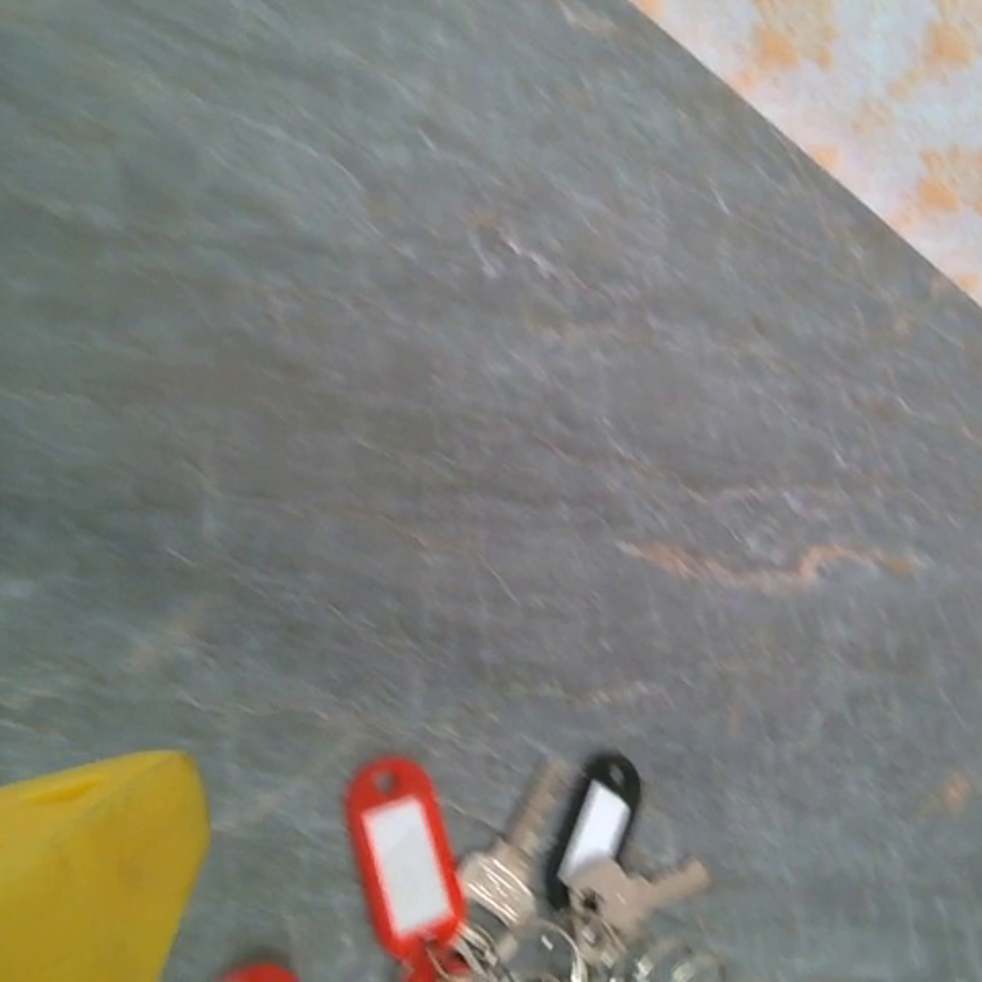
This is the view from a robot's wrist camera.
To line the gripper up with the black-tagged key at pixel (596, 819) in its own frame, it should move 0.2 centimetres left and 11.7 centimetres down.
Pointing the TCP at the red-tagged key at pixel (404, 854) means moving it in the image down.
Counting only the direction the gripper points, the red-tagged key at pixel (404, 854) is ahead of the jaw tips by 7.2 centimetres.
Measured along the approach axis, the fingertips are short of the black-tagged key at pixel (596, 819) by 10.1 centimetres.
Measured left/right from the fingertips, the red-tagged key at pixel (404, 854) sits 5.0 centimetres left.
